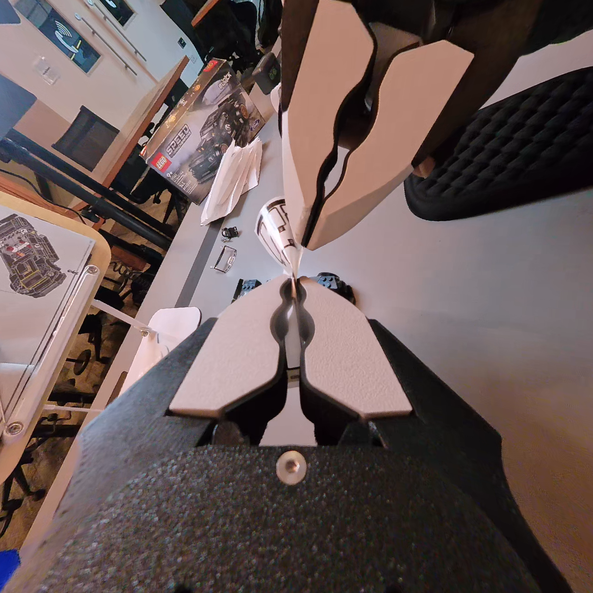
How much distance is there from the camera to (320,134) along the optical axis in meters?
0.104

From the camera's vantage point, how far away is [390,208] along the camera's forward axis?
306mm

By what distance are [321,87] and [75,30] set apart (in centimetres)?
598.3

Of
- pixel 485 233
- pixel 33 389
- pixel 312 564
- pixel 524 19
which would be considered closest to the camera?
pixel 312 564

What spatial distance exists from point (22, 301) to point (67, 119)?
5095 millimetres

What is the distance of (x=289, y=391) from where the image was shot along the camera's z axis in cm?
27.9

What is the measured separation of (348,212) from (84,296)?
0.367m

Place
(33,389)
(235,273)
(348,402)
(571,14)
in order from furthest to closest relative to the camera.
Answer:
(235,273) → (33,389) → (571,14) → (348,402)

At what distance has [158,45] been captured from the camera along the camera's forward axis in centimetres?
441.7

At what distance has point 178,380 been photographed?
7.1 centimetres

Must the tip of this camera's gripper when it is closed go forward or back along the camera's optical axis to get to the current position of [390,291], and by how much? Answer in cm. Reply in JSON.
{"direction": "forward", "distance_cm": 11.8}

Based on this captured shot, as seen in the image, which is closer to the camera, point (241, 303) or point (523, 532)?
point (523, 532)

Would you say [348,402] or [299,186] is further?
[299,186]

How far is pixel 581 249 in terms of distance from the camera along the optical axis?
19.1 cm

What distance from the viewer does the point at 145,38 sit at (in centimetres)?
425.1

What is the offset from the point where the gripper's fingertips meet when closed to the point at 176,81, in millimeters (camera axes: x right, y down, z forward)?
(-833, -1481, 1582)

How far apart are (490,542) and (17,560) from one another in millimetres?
757

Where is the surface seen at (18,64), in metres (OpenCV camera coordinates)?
(-3.524, -2.944, 3.156)

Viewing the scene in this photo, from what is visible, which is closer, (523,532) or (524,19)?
(523,532)

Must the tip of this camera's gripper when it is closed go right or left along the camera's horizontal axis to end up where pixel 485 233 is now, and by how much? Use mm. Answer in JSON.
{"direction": "right", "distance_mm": 179}

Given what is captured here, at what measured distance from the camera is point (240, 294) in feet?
1.153

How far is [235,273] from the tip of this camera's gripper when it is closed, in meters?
0.304

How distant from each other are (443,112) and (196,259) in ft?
1.661

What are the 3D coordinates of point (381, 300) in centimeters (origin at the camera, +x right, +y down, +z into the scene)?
(9.0, 0.4, 26.3)

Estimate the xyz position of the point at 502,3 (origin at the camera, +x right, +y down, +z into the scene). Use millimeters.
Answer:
(72, -102, 87)

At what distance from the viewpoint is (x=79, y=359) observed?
2.407 m

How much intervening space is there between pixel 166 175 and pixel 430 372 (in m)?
0.648
